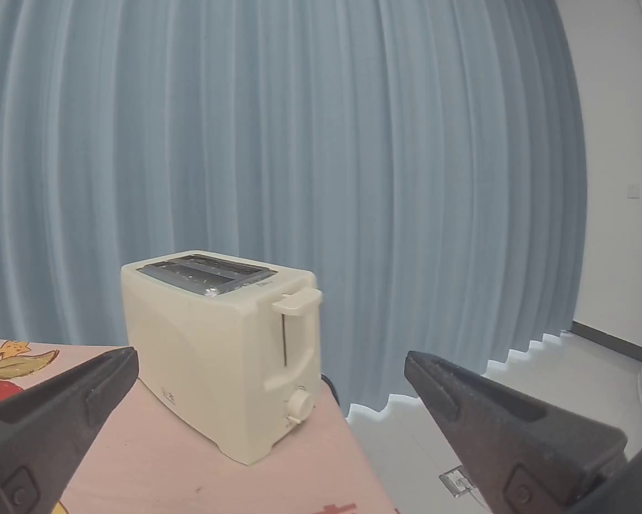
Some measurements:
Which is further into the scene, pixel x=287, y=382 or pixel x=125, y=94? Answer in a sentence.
Comparing pixel x=287, y=382 with pixel x=125, y=94, the object at greater depth is pixel x=125, y=94.

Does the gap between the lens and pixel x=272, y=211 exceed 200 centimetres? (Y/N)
N

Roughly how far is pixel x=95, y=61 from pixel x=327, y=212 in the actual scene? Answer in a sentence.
The 3D distance between pixel x=95, y=61 and pixel x=327, y=212 comes to 94.2 centimetres.

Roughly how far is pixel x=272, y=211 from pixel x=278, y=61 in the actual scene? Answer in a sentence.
From pixel x=272, y=211 to pixel x=278, y=61 it is 51.3 centimetres.

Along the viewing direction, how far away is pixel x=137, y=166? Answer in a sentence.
The depth of pixel x=137, y=166 is 73.5 centimetres.

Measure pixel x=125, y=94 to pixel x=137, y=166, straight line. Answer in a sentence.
A string stretched from pixel x=125, y=94 to pixel x=137, y=166 would measure 24.1 centimetres.

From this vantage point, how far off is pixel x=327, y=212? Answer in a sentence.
The z-distance from the camera to pixel x=327, y=212 is 97.5 centimetres.

